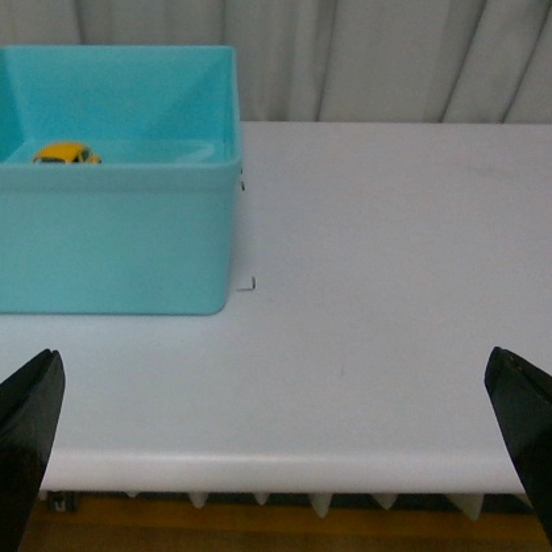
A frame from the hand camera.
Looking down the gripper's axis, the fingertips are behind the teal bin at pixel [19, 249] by 0.19 m.
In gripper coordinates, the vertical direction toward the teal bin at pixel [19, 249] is down.
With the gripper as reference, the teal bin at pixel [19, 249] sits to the left.
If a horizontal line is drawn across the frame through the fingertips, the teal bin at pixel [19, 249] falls above it.
